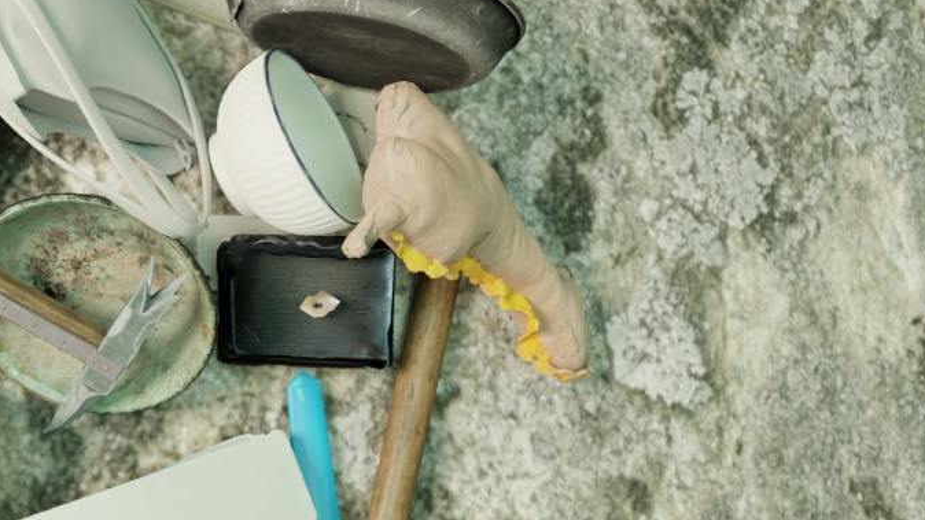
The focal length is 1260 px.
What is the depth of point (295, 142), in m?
0.737
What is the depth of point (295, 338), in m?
0.800
